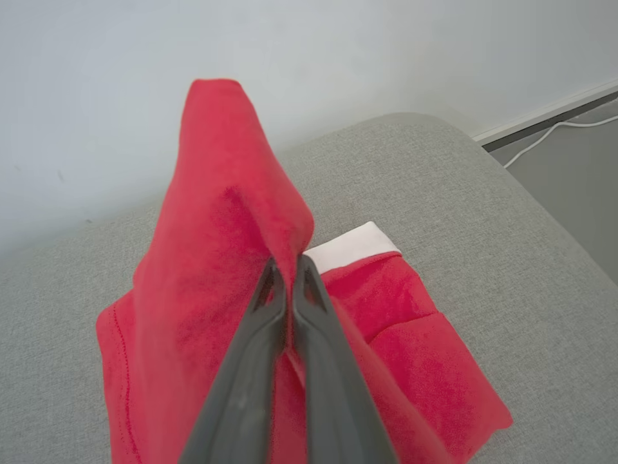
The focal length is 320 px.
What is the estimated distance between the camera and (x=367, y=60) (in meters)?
0.41

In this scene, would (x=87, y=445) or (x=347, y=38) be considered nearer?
(x=87, y=445)

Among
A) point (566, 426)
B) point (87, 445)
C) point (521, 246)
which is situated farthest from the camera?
point (521, 246)

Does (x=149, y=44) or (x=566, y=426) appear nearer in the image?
(x=566, y=426)

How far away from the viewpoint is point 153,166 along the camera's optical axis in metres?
0.44

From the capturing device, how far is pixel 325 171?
1.111 feet

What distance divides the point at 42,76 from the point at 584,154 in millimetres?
914

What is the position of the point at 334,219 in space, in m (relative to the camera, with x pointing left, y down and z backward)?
(-0.024, -0.011, -0.296)

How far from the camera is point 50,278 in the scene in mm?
312

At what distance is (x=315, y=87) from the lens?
42.2 centimetres

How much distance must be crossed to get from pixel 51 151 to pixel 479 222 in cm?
48.6

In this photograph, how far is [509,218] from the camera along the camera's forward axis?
280 mm

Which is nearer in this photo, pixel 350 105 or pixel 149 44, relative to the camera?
pixel 149 44

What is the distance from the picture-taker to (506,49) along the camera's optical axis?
1.562 ft

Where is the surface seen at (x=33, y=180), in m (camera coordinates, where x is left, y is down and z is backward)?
(0.361, -0.068, -0.395)

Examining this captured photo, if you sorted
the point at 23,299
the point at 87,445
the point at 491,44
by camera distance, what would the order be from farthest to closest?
the point at 491,44 → the point at 23,299 → the point at 87,445

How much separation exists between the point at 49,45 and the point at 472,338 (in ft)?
1.50

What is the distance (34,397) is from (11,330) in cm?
8.2

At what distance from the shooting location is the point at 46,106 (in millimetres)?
333

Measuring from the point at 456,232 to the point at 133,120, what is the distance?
0.38 m

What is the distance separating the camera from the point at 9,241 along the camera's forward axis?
0.46 m

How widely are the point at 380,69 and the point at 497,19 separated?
16.9 cm

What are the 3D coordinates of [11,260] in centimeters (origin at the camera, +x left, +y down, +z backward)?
(33.9, 3.3, -34.2)
